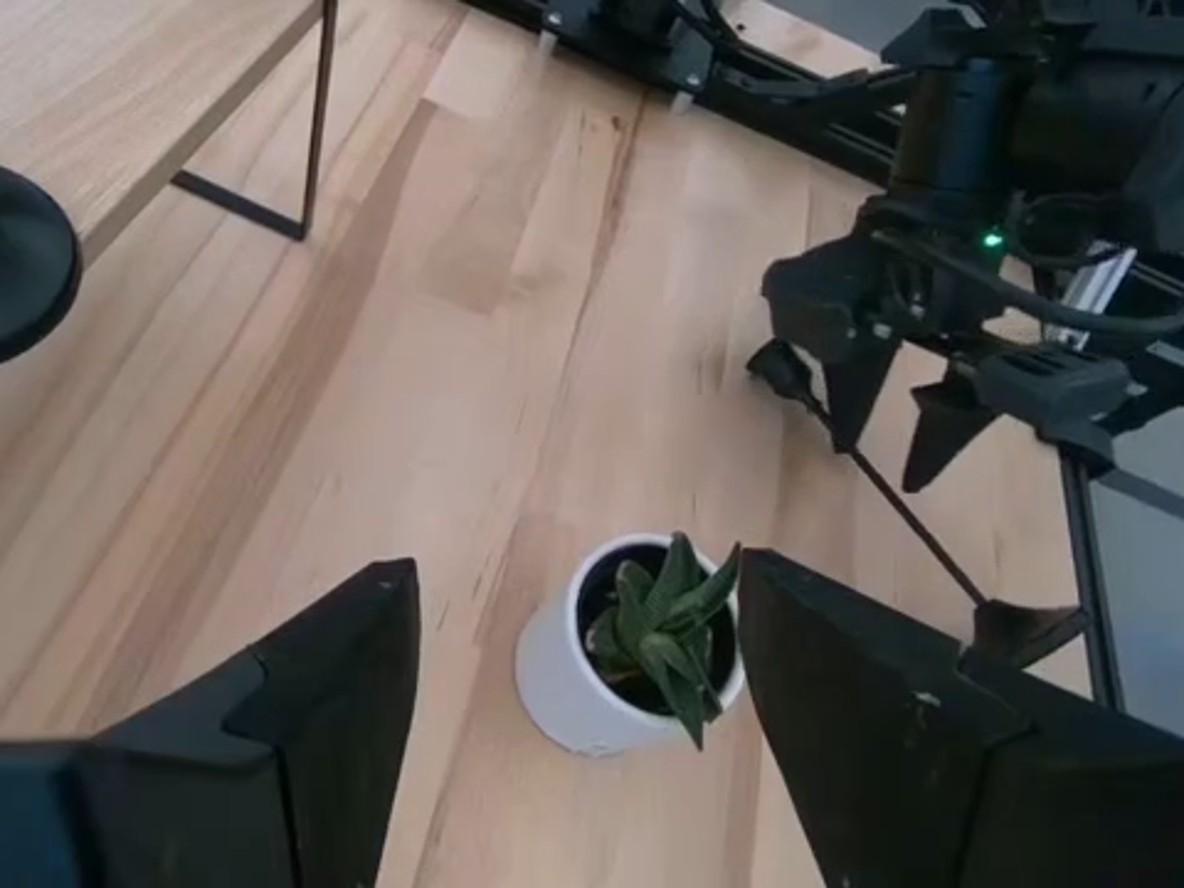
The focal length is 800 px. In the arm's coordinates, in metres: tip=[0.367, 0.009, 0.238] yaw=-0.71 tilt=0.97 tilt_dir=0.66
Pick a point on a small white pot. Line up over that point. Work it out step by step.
Small white pot: at (585, 716)
Where the gripper would land: (365, 842)
Error right in the image ~ 0.074 m
Error up in the image ~ 0.040 m
Image right, in the arm's axes = (cos(yaw), sin(yaw)) = (cos(-0.71), sin(-0.71)) = (0.758, -0.652)
Image up, in the arm's axes = (-sin(yaw), cos(yaw)) = (0.652, 0.758)
Move = error right * image right + error up * image up = 0.074 * (0.758, -0.652) + 0.040 * (0.652, 0.758) = (0.082, -0.018) m
New position = tip + move = (0.367, 0.009) + (0.082, -0.018) = (0.449, -0.009) m
Length of the move = sqrt(0.082**2 + (-0.018)**2) = 0.084 m
Lined up before moving (within 0.02 m)? 0.084 >= 0.02, so no
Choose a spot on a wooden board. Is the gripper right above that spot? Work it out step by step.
Wooden board: at (442, 386)
Where the gripper would land: (365, 842)
Error right in the image ~ 0.017 m
Error up in the image ~ 0.211 m
Image right, in the arm's axes = (cos(yaw), sin(yaw)) = (cos(-0.71), sin(-0.71)) = (0.758, -0.652)
Image up, in the arm's axes = (-sin(yaw), cos(yaw)) = (0.652, 0.758)
Move = error right * image right + error up * image up = 0.017 * (0.758, -0.652) + 0.211 * (0.652, 0.758) = (0.150, 0.149) m
New position = tip + move = (0.367, 0.009) + (0.150, 0.149) = (0.517, 0.158) m
Length of the move = sqrt(0.150**2 + 0.149**2) = 0.211 m
Lined up (within 0.02 m)? 0.211 >= 0.02, so no
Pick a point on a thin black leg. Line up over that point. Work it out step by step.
Thin black leg: at (213, 193)
Where the gripper would land: (365, 842)
Error right in the image ~ -0.115 m
Error up in the image ~ 0.309 m
Image right, in the arm's axes = (cos(yaw), sin(yaw)) = (cos(-0.71), sin(-0.71)) = (0.758, -0.652)
Image up, in the arm's axes = (-sin(yaw), cos(yaw)) = (0.652, 0.758)
Move = error right * image right + error up * image up = -0.115 * (0.758, -0.652) + 0.309 * (0.652, 0.758) = (0.114, 0.309) m
New position = tip + move = (0.367, 0.009) + (0.114, 0.309) = (0.481, 0.318) m
Length of the move = sqrt(0.114**2 + 0.309**2) = 0.329 m
Lined up before moving (within 0.02 m)? 0.329 >= 0.02, so no
